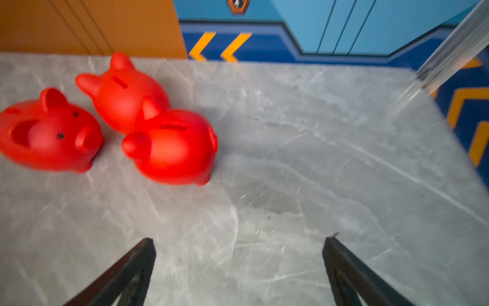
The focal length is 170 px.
The pig at [170, 147] vs the gripped red piggy bank at [51, 138], closer to tool tip? Answer in a sentence. Answer: I'd say the pig.
